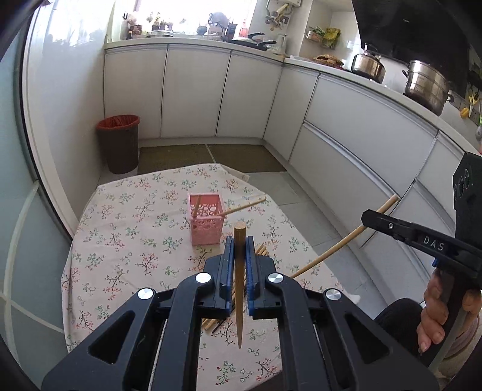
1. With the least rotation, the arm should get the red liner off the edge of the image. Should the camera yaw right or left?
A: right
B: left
A
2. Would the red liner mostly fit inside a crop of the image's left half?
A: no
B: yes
B
